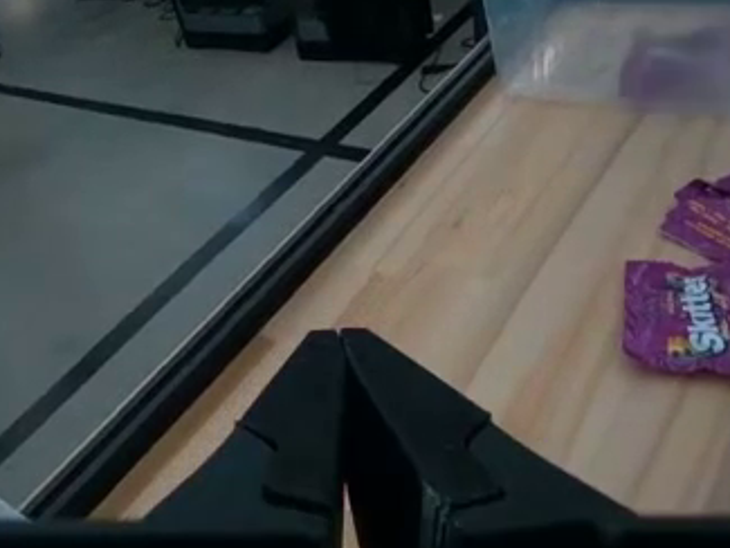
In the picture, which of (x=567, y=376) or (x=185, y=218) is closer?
(x=567, y=376)

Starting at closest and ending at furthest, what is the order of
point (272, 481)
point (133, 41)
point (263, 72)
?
point (272, 481)
point (263, 72)
point (133, 41)

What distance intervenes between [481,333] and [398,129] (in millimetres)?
206

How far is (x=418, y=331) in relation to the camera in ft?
1.41

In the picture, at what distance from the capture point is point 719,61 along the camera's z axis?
1.676 feet

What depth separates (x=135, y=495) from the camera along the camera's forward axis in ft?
1.23

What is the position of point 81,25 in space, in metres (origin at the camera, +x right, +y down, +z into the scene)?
(-1.489, -1.307, 3.602)

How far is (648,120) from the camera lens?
54.7 centimetres

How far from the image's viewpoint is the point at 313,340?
0.335ft

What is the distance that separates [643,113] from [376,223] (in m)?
0.21

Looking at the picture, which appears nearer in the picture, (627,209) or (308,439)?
(308,439)

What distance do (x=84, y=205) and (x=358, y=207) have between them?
1.96 meters

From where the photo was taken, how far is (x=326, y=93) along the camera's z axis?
2514 mm

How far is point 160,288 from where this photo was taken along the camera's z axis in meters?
1.85

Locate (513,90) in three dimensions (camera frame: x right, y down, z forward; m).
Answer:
(0.117, -0.148, 0.601)

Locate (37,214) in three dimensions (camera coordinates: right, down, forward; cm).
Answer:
(-107.2, -19.3, 225.0)

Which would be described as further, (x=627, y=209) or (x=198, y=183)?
(x=198, y=183)

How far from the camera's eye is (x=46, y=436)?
1.54 m

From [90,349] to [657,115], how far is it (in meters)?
1.50

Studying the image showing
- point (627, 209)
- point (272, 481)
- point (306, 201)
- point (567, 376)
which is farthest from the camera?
point (306, 201)

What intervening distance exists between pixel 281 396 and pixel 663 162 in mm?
478

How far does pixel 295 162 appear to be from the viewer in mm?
2201

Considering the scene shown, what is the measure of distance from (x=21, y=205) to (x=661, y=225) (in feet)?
7.54
